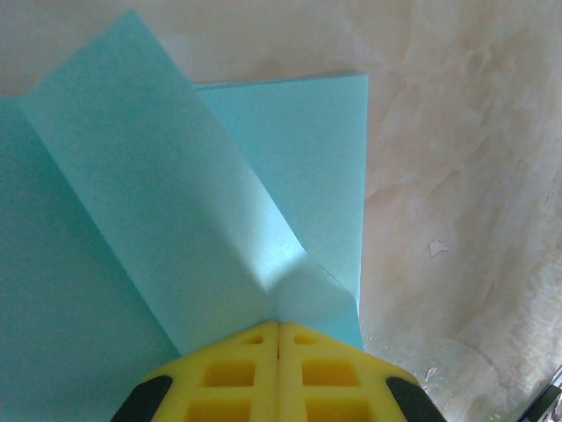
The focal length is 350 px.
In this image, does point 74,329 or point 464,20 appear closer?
point 74,329

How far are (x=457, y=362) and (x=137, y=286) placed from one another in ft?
0.606

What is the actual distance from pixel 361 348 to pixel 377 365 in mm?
57

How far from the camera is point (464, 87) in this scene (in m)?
0.117

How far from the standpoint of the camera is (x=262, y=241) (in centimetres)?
8.1

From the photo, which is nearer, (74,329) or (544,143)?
(74,329)

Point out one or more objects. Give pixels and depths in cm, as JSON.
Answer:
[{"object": "paper plane", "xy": [176, 193], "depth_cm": 6.6}]

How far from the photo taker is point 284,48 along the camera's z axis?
73mm

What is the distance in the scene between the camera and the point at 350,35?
0.270ft

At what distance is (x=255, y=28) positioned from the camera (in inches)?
2.68

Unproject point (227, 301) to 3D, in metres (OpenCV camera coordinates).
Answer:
(-0.011, 0.020, 0.080)

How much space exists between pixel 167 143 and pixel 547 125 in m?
0.189

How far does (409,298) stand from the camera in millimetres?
134

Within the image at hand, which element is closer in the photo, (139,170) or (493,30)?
(139,170)

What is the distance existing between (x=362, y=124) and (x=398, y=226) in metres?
0.041

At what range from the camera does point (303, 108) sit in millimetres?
79

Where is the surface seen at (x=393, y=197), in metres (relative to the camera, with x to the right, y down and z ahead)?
(0.038, -0.005, 0.110)

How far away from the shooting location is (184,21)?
0.197 ft
